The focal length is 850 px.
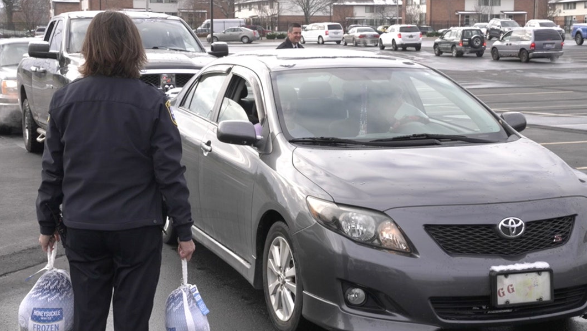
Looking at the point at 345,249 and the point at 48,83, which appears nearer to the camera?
the point at 345,249

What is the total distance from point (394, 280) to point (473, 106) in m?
2.22

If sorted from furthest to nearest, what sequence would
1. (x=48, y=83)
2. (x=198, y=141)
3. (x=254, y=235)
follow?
(x=48, y=83), (x=198, y=141), (x=254, y=235)

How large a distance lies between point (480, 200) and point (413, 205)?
0.36m

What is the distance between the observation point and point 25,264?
6752 millimetres

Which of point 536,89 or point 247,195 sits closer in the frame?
point 247,195

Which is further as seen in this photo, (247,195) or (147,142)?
(247,195)

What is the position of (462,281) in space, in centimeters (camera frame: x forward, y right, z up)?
(417, 83, -57)

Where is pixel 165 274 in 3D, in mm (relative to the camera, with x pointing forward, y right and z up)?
(6349, -955, -812)

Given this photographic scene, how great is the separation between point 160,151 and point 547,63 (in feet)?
129

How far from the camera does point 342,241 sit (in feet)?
14.1

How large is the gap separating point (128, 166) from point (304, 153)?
5.73 feet

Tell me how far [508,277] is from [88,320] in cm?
202

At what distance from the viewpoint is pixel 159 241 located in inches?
141

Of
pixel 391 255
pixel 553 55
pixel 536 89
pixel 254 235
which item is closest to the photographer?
pixel 391 255

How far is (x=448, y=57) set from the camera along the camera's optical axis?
47236 mm

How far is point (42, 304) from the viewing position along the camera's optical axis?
3.71 metres

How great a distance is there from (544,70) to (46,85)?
27.1 m

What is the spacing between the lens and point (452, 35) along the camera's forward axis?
1866 inches

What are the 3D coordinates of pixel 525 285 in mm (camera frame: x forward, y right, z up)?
(4236, 1158, -600)

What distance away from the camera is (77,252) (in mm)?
3519

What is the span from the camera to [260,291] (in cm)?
582

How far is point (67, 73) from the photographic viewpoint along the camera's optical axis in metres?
11.3
